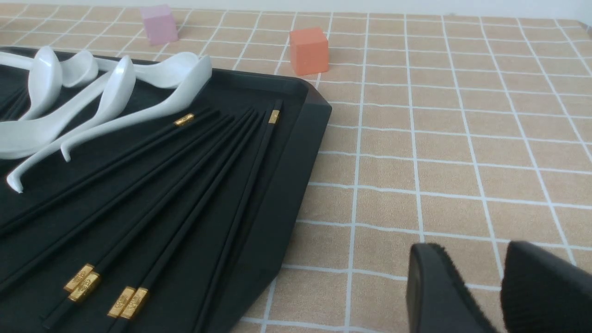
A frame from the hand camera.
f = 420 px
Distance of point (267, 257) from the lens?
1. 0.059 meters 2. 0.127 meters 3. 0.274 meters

3

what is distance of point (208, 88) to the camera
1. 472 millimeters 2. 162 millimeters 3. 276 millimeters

1

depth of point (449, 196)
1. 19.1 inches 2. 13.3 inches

2

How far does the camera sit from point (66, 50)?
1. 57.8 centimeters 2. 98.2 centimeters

1

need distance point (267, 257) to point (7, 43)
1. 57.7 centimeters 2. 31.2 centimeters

1

